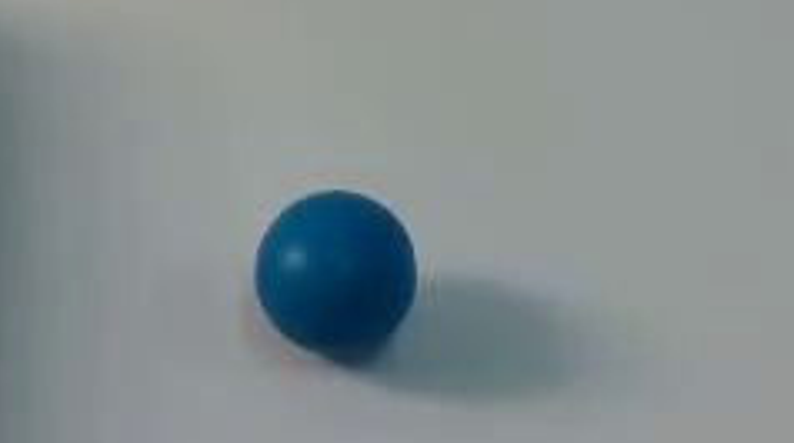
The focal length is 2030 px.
- 10 centimeters wide hole, the ball pass or not
- yep
- The ball — depth? Tell me briefly.
- From the lens, the ball is about 52.4 centimeters away.
